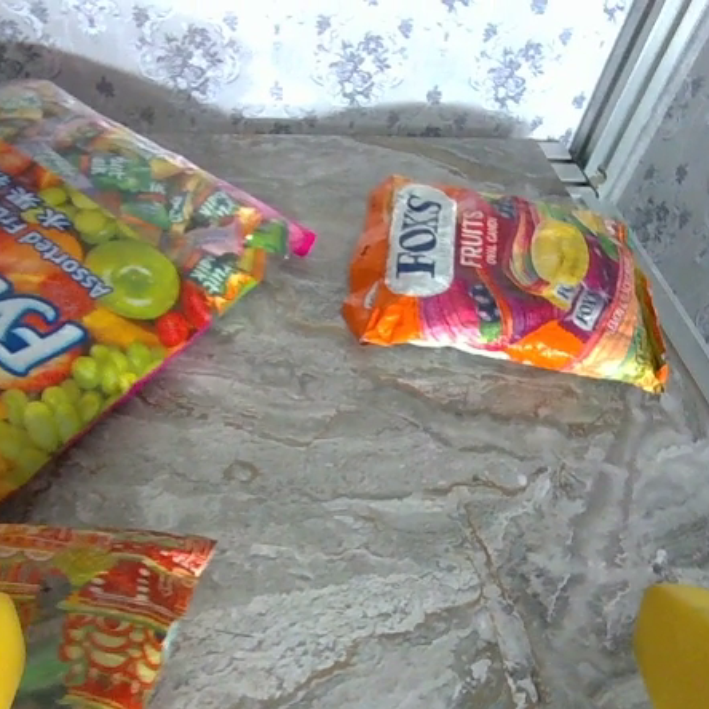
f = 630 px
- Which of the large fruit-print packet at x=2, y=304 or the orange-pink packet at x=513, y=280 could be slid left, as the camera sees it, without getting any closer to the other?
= the large fruit-print packet
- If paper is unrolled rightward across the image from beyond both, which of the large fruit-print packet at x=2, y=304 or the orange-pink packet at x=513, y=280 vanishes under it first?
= the large fruit-print packet
